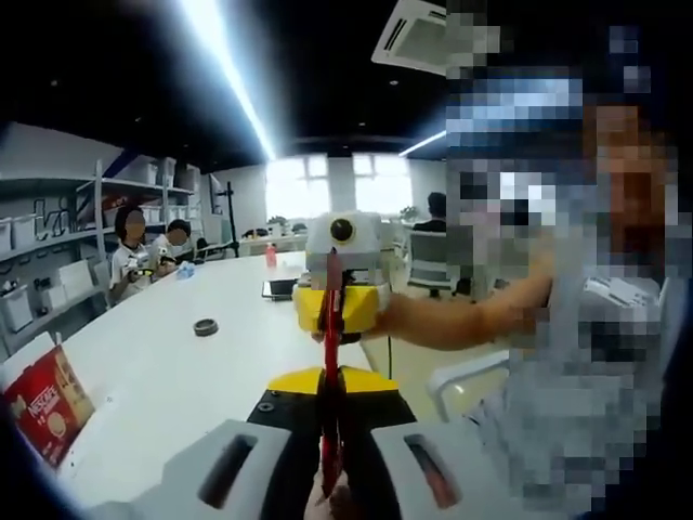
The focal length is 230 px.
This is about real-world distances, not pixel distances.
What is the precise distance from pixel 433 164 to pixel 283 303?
532.3 centimetres

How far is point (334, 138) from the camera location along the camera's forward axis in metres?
3.871

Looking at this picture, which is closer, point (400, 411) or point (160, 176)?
point (400, 411)

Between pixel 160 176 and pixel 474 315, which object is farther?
pixel 160 176

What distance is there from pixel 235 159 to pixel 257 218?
4.853 ft

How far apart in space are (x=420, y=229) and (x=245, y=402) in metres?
1.903

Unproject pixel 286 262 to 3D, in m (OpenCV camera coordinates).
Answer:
(-0.351, 0.000, 1.514)

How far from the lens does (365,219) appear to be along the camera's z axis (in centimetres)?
23.2

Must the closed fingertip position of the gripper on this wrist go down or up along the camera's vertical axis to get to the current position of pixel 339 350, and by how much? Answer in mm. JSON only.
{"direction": "down", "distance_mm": 153}

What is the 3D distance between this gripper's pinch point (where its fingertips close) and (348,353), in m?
0.397

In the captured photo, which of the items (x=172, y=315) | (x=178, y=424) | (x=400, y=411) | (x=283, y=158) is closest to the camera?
(x=400, y=411)

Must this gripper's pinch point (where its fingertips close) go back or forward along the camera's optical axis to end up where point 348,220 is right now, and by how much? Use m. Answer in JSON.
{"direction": "forward", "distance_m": 0.103}

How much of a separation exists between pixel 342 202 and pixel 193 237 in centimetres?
315.5

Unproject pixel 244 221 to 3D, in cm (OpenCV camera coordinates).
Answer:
(-203.3, -88.5, 458.9)

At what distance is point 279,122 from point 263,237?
1861 millimetres

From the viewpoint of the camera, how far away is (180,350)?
1.589 feet

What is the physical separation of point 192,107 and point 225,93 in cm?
51.9

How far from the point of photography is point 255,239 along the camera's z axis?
3164 millimetres

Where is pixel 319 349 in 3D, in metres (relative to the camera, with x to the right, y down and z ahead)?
(-0.044, 0.205, 0.515)

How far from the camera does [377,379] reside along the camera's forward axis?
8.9 cm

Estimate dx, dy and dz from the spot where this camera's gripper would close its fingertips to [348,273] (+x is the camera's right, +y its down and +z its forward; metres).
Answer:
(0.012, -0.040, 0.103)

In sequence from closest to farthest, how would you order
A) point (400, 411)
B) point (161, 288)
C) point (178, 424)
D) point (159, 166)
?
point (400, 411)
point (178, 424)
point (161, 288)
point (159, 166)

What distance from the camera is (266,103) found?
237.1 centimetres

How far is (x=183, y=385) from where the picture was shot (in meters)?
0.356

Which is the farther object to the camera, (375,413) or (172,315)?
(172,315)

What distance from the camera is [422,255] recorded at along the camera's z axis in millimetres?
1855

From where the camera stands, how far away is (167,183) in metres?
2.679
